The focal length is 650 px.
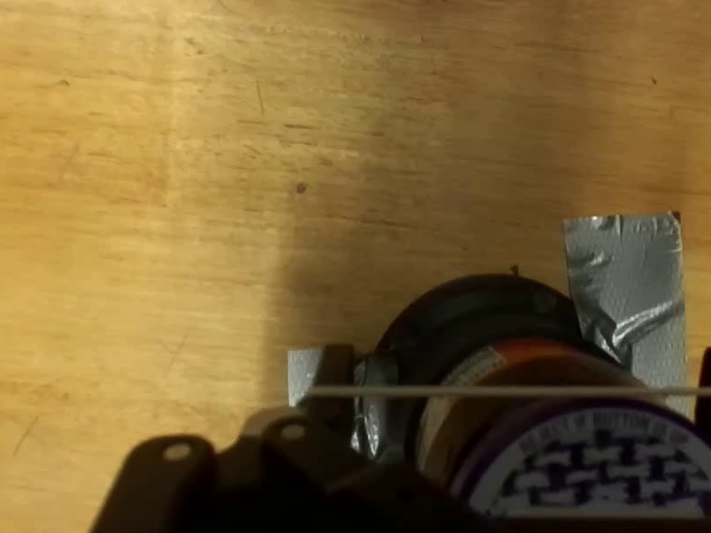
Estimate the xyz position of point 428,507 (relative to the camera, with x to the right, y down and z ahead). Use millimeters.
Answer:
(10, 33, 87)

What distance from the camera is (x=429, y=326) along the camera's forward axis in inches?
9.94

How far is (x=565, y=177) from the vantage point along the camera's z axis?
0.853 ft

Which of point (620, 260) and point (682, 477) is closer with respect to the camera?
point (682, 477)

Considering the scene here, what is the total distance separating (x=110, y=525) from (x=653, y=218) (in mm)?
236

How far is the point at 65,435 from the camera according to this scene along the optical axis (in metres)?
0.270

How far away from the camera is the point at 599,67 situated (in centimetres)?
25.8

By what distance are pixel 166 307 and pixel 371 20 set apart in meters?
0.140

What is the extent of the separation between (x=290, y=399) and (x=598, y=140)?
0.164 meters

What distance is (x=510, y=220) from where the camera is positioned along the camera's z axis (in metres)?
0.261

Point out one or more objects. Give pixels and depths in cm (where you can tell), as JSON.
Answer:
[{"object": "pale rubber band", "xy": [501, 392]}, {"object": "purple-rimmed patterned lid", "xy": [607, 464], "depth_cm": 13.3}]

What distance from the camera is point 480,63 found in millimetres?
259

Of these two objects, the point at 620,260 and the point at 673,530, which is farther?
the point at 620,260

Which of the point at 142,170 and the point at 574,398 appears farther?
the point at 142,170

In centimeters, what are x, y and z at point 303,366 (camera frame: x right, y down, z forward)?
(-2.1, 4.1, 26.6)

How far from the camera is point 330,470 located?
0.335 feet

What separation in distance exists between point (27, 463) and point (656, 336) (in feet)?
0.855

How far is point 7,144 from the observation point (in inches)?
10.46
